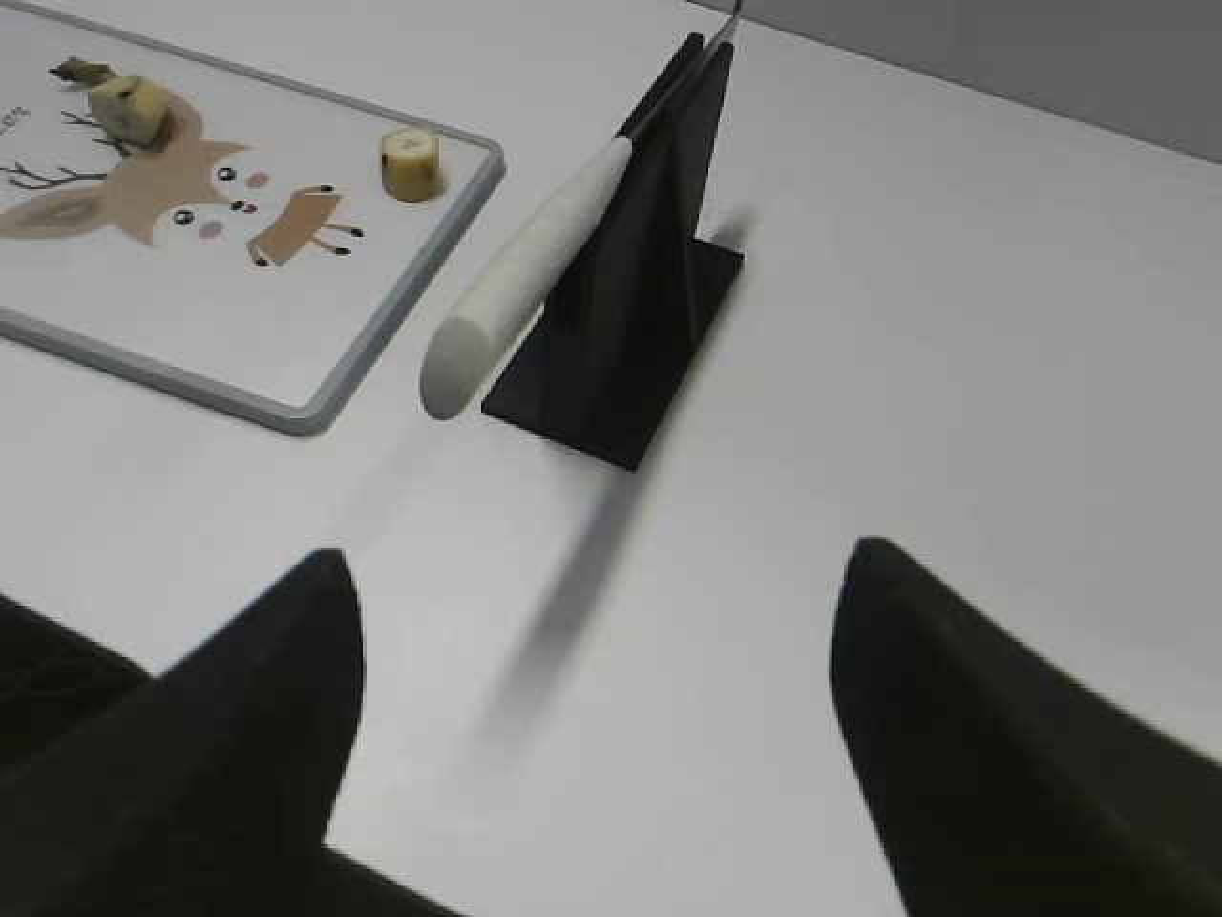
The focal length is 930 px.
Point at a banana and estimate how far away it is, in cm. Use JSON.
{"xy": [413, 148], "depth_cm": 48.9}
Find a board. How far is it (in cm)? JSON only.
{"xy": [235, 268], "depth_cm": 45.7}
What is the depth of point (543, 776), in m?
0.33
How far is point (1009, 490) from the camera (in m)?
0.42
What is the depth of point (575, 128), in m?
0.56
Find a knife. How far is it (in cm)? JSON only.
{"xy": [506, 291], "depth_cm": 27.0}
